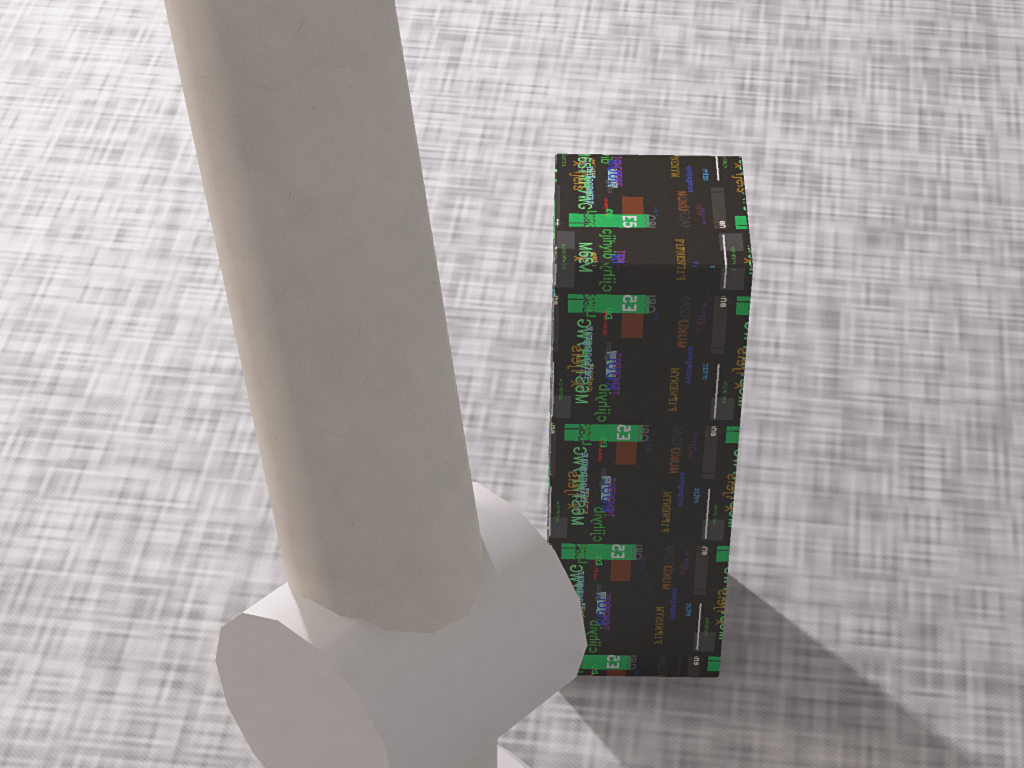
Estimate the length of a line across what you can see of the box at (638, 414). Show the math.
True span ≈ 7.3 cm
Edges: (549, 413), (740, 417)
Span in pixels = √((740 − 549)² + (417 − 413)²) = 191 px
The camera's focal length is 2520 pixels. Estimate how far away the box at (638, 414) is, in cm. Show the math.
Distance from the camera = focal length × true span ÷ span in pixels = 2520 × 7.3 ÷ 191 = 96.3 cm
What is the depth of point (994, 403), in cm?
118.7
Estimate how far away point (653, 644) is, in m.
1.032
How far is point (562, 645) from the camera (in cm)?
87.0
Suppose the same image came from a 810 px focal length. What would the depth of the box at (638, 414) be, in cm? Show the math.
Distance from the camera = focal length × true span ÷ span in pixels = 810 × 7.3 ÷ 191 = 31.0 cm
